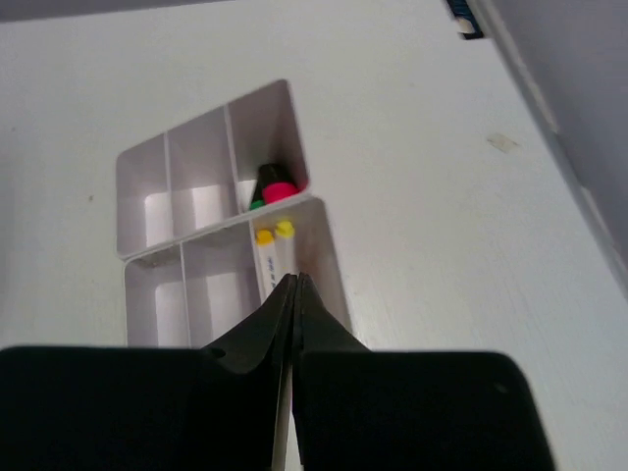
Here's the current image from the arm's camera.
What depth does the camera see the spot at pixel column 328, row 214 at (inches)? Its depth is about 9.2 in.
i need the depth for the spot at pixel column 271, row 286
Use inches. The depth is 10.0 in.
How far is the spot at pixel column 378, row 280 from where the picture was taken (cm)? 36.2 cm.
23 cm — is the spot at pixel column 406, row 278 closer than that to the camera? no
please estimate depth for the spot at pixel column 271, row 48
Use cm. The depth is 45.7 cm.
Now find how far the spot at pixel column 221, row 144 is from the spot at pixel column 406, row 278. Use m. I'd say 0.206 m.
